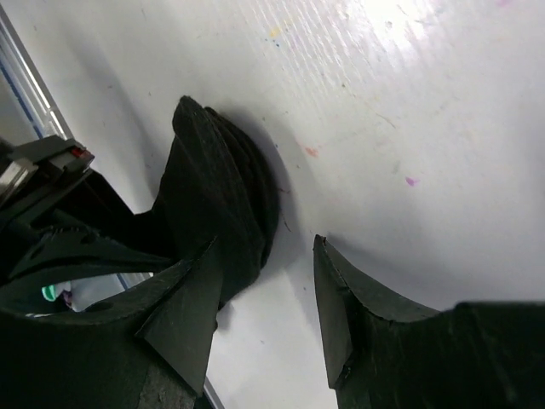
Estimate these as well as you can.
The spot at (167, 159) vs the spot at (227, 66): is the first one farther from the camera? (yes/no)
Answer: Yes.
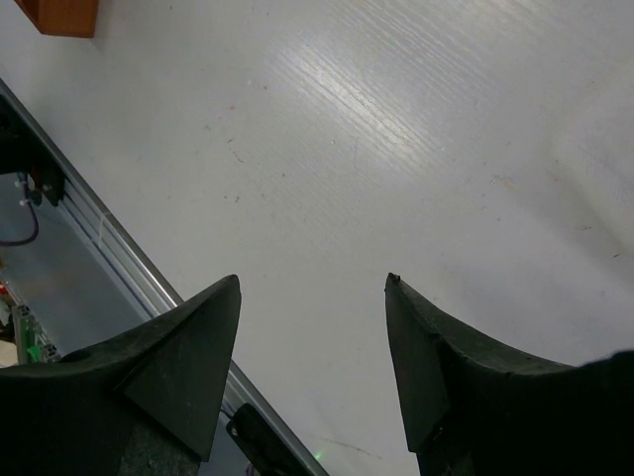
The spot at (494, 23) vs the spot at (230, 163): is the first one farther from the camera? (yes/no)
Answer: No.
